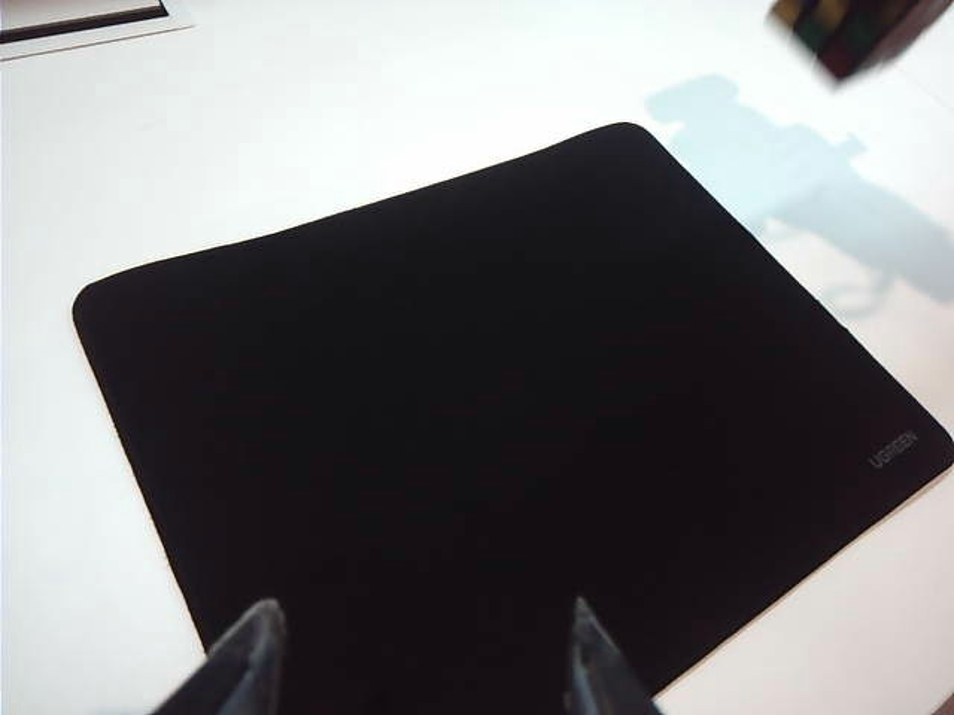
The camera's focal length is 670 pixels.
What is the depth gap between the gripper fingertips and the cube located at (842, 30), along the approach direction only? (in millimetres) 318
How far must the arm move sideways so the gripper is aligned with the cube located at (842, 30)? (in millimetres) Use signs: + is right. 184
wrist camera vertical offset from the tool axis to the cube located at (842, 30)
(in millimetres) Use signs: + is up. 59
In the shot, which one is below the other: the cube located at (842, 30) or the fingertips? the fingertips
